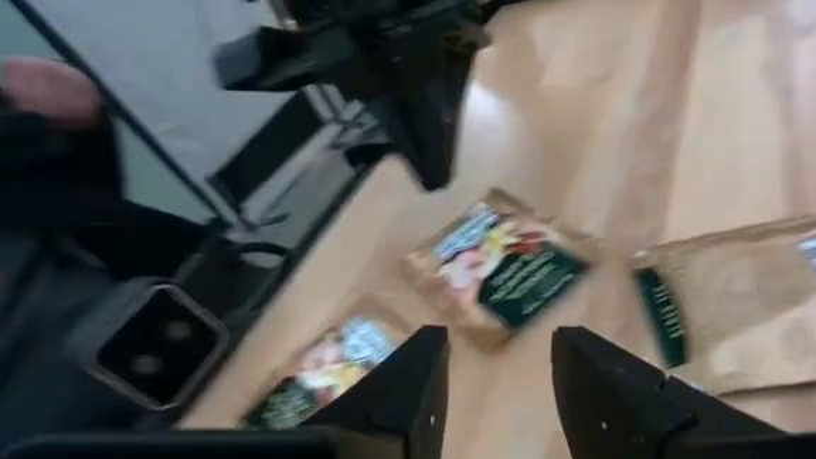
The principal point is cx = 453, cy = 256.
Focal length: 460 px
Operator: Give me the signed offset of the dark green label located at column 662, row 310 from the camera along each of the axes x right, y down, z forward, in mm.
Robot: [74, 19, 162]
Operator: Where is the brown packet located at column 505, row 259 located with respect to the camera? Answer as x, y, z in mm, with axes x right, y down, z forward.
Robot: [22, 2, 207]
